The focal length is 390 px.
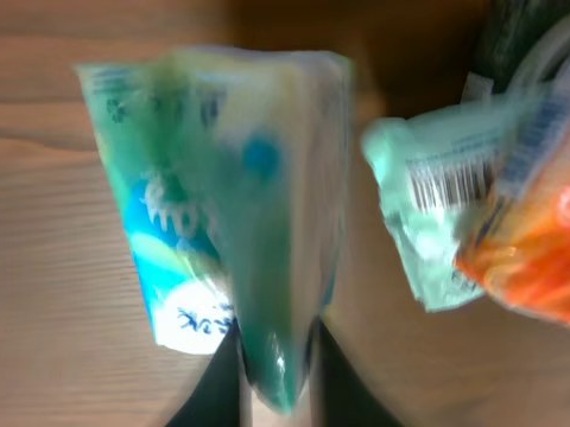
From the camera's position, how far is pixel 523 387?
0.801 ft

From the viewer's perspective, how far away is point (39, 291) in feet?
0.637

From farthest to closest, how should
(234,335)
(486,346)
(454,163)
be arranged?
1. (486,346)
2. (454,163)
3. (234,335)

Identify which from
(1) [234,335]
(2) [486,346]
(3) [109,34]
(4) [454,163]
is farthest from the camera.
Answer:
(2) [486,346]

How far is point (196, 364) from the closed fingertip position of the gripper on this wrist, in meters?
0.148

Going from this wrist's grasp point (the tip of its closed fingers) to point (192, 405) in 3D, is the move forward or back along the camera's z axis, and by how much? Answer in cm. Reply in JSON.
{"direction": "back", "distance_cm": 3.8}

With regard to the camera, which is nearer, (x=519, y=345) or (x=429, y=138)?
(x=429, y=138)

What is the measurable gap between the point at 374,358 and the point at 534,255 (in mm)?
149

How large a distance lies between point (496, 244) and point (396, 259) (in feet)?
0.313

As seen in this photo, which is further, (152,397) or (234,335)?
(152,397)

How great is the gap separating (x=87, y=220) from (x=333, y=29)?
0.136m

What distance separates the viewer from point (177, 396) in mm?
237

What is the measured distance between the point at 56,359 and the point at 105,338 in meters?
0.037

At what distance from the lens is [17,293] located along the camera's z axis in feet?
0.637

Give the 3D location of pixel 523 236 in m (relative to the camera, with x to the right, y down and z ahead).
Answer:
(0.059, 0.006, 0.098)

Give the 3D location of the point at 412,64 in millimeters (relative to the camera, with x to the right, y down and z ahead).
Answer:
(49, -58, 151)

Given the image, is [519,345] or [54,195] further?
[519,345]

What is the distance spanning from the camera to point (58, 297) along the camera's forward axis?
19.7 centimetres

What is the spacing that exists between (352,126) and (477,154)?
0.223ft

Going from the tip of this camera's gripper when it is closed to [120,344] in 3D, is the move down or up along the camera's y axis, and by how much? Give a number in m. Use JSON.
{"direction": "down", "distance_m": 0.040}

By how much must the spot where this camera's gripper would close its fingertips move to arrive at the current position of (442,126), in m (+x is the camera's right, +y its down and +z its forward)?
(0.045, -0.057, 0.006)

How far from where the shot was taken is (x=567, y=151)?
3.60 inches

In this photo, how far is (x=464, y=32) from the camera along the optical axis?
146 millimetres

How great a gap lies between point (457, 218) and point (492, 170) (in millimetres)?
15

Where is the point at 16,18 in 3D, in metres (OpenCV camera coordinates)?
(-0.099, -0.072, 0.136)

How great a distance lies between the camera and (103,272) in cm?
19.0

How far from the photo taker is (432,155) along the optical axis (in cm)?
10.2
